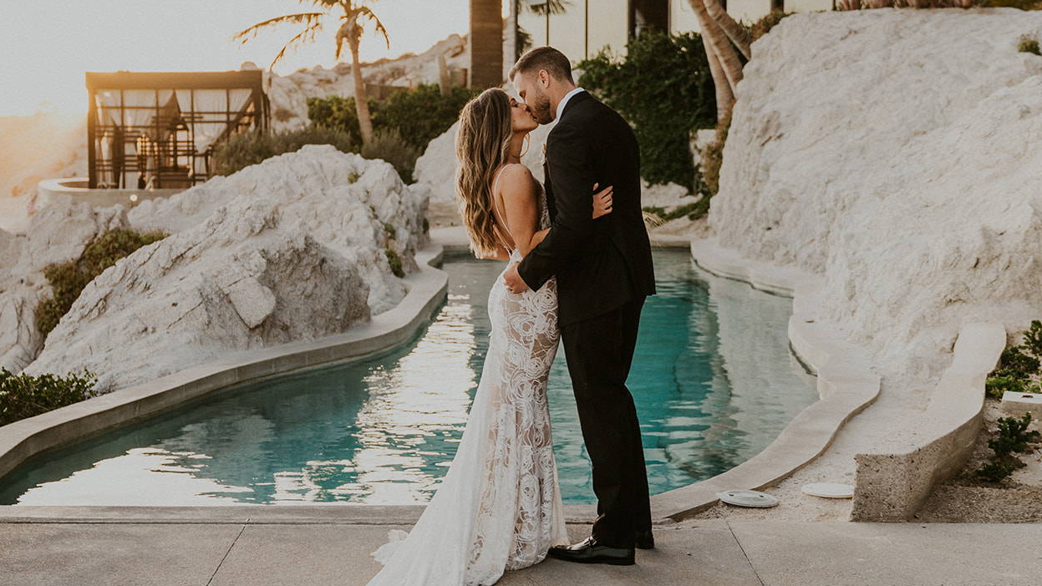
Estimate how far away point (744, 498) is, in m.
5.945
